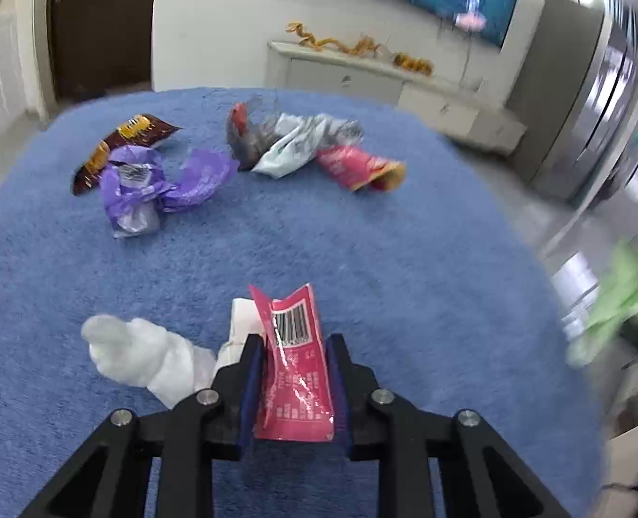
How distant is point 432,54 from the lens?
1371 mm

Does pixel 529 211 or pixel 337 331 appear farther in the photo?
pixel 529 211

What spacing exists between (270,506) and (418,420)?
87 mm

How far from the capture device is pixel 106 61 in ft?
4.164

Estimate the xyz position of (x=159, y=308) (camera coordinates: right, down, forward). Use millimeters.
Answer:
(-89, 28, 143)

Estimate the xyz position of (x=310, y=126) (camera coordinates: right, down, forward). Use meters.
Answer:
(-0.005, -0.112, 0.228)

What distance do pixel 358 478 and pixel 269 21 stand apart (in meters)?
1.626

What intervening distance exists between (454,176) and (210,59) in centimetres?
143.2

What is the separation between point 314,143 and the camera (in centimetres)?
23.0

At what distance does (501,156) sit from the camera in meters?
1.921

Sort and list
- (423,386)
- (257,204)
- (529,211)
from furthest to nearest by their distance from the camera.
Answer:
1. (529,211)
2. (257,204)
3. (423,386)

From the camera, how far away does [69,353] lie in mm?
109

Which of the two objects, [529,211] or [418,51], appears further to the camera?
[529,211]

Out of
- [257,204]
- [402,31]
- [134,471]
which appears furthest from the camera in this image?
[402,31]

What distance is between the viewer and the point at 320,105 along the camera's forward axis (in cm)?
37.2

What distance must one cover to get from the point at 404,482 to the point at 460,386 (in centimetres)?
12.9

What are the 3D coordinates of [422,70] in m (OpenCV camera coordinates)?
(0.614, -1.077, 1.330)

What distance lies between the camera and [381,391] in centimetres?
7.8

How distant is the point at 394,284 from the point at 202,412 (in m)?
0.152

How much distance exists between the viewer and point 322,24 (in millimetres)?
1133

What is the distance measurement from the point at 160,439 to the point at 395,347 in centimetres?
13.5

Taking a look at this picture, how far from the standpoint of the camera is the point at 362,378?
0.087 m

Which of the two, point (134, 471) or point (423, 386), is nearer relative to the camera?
point (134, 471)
